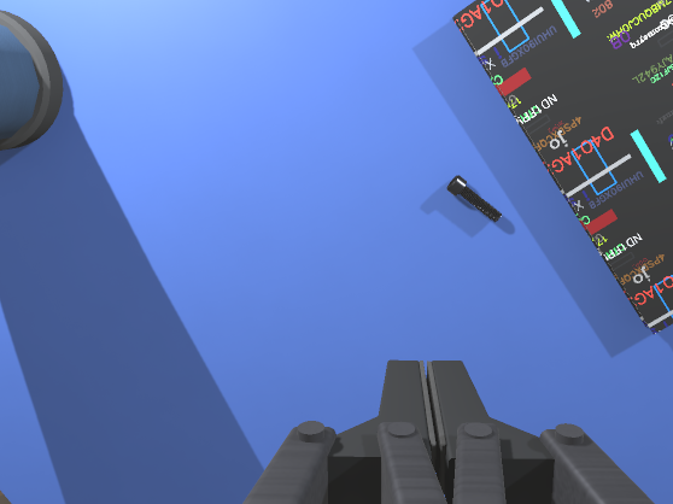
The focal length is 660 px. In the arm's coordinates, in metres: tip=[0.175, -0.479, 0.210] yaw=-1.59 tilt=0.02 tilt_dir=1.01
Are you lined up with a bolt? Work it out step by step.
Bolt: pixel (473, 198)
Spot straight below the gripper: (401, 183)
Offset right in the image ≈ 0.047 m
Offset up in the image ≈ -0.008 m
Image right, in the arm's axes = (cos(yaw), sin(yaw)) = (cos(-1.59), sin(-1.59)) = (-0.019, -1.000)
Image up, in the arm's axes = (-sin(yaw), cos(yaw)) = (1.000, -0.019)
Move = offset right · image right + offset up · image up = 0.047 · (-0.019, -1.000) + (-0.008) · (1.000, -0.019) = (-0.009, -0.047) m
Goal = tip + move = (0.175, -0.479) + (-0.009, -0.047) = (0.166, -0.526) m
Length of the move = √((-0.009)² + (-0.047)²) = 0.048 m
Lined up (within 0.02 m)? 0.048 ≥ 0.02, so no
